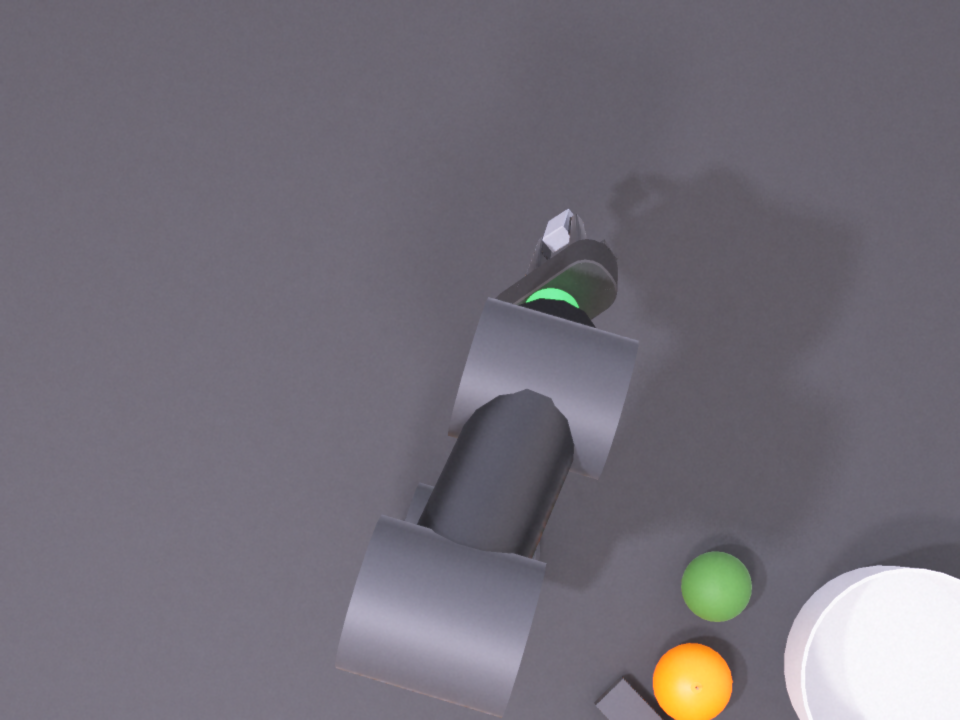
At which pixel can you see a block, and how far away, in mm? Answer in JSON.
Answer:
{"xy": [558, 231], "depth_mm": 1491}

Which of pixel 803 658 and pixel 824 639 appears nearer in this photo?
pixel 803 658

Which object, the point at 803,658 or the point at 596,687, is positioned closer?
the point at 803,658

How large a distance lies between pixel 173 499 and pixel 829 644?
65.4 centimetres

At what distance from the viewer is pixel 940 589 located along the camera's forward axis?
5.448 feet

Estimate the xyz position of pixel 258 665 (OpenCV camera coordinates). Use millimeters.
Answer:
(-216, 297, 1670)

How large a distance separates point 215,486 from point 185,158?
327mm

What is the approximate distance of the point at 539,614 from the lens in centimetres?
166.9

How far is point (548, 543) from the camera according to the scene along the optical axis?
1674 millimetres

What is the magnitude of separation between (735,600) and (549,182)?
44.5 cm

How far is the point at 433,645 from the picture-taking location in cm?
107.3

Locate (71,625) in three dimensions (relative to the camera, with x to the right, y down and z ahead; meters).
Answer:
(-0.399, 0.259, 1.676)

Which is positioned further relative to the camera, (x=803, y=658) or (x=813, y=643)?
(x=813, y=643)

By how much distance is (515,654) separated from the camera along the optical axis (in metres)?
1.07

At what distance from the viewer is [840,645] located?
1.66 meters

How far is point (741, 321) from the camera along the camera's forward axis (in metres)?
1.69

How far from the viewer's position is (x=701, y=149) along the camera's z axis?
169.8cm

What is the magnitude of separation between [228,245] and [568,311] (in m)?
0.54
